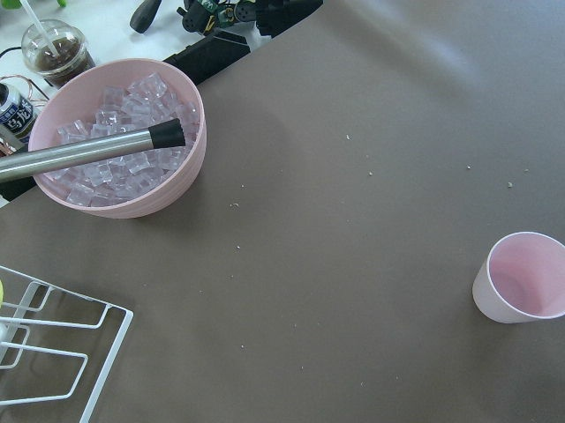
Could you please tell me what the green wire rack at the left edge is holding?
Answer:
The wire rack is actually white, and only a bit of something yellow-green can be seen at its edge.
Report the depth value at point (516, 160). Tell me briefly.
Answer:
Around 48.1 centimetres.
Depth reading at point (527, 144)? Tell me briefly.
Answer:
Estimated at 48.8 centimetres.
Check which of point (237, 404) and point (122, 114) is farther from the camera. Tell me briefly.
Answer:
The more distant is point (122, 114).
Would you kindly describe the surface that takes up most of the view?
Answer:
It is a plain, smooth grey-brown surface with a few small crumbs or specks scattered on it.
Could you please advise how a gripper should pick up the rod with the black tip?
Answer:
Please grip it firmly around its metal shaft and lift it gently so that it doesn't knock over what it is resting on.
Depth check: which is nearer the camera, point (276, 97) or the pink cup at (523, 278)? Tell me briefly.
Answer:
It's the pink cup at (523, 278).
